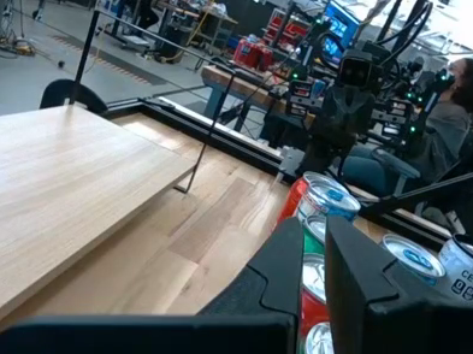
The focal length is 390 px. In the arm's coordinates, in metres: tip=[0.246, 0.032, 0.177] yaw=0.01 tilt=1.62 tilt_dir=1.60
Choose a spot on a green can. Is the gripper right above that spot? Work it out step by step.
Green can: pixel (319, 231)
Spot straight below the gripper: below the image
Gap right in the image ≈ -0.002 m
Gap up in the image ≈ -0.015 m, after correcting for the viewing angle (in raw pixels, the point is above the landing spot)
Image right, in the arm's axes = (cos(yaw), sin(yaw)) = (cos(0.01), sin(0.01)) = (1.000, 0.010)
Image up, in the arm's axes = (-sin(yaw), cos(yaw)) = (-0.010, 1.000)
Move = gap right * image right + gap up * image up = -0.002 * (1.000, 0.010) + (-0.015) * (-0.010, 1.000) = (-0.002, -0.015) m
New position = tip + move = (0.246, 0.032) + (-0.002, -0.015) = (0.244, 0.017) m
Length of the move = sqrt((-0.002)^2 + (-0.015)^2) = 0.015 m
Lined up (within 0.02 m)? 0.015 < 0.02, so yes
